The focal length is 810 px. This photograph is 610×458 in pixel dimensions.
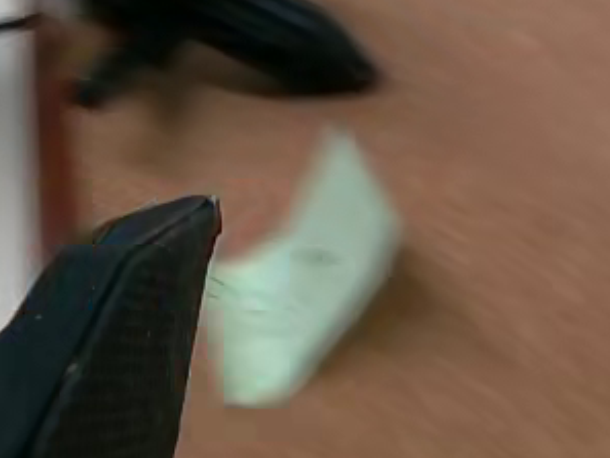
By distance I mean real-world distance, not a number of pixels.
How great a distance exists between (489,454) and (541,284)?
2.09 inches

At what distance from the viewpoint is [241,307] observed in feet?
0.80

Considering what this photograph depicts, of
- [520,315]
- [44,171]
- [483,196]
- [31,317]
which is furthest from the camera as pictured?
[44,171]

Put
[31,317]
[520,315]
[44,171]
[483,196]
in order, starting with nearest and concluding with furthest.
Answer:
[31,317] < [520,315] < [483,196] < [44,171]

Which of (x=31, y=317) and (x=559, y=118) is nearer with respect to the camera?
(x=31, y=317)

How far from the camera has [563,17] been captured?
0.31 m

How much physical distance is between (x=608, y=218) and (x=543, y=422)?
2.78 inches

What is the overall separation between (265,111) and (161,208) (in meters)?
0.21

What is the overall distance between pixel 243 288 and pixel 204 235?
0.483 ft

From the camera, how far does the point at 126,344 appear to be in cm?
7.4

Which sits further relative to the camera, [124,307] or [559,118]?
[559,118]

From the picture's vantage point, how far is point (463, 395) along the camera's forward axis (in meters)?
0.21

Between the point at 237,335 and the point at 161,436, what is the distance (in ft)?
0.51

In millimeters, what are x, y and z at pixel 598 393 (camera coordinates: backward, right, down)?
(-204, 75, 42)

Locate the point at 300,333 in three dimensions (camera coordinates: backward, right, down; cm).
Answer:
(-23.3, -0.1, 2.9)

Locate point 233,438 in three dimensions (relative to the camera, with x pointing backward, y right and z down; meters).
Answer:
(-0.218, -0.018, 0.053)

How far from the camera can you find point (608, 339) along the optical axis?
21.3cm

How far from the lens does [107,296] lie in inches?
2.89

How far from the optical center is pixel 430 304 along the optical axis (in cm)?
23.1

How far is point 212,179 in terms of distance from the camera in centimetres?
27.9

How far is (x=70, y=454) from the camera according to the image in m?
0.07

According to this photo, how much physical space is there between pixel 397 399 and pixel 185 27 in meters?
0.15

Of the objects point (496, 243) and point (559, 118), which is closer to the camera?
point (496, 243)
